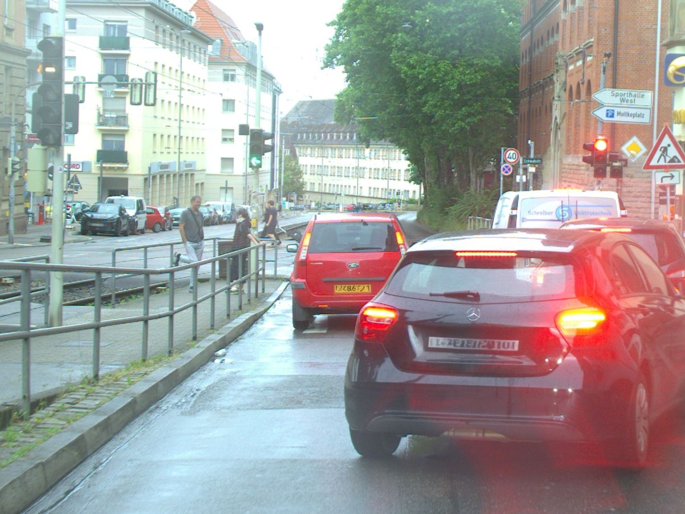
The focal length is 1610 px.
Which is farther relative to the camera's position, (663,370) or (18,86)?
(18,86)

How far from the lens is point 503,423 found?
897 cm

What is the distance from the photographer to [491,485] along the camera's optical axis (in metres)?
9.01

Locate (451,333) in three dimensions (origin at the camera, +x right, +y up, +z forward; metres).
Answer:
(0.62, -0.43, 9.13)

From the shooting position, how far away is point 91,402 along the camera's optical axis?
11470 millimetres

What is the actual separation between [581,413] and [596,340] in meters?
0.42

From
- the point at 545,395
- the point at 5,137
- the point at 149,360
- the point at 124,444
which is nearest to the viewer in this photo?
the point at 545,395

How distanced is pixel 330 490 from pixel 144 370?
5.54m

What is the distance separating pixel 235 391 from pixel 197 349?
3156mm

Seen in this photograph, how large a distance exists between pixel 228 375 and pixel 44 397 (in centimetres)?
358

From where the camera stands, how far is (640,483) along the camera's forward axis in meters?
9.02

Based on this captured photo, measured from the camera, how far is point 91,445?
9.66 m

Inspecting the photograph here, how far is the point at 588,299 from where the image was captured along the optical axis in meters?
8.95

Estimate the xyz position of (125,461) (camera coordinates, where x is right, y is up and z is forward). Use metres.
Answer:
(-1.32, -1.24, 9.81)

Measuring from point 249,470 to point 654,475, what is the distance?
237 centimetres

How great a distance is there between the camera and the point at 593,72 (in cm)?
6537

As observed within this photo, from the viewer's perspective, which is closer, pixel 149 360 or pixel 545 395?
pixel 545 395

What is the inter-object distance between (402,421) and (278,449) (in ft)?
4.20

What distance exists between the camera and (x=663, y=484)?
29.4 feet

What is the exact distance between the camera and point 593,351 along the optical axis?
29.2 feet

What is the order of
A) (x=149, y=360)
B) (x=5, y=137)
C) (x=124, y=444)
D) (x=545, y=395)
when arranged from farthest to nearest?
1. (x=5, y=137)
2. (x=149, y=360)
3. (x=124, y=444)
4. (x=545, y=395)

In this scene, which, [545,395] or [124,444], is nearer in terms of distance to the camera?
[545,395]

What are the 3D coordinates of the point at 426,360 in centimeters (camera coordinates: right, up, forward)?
(48, -59, 920)
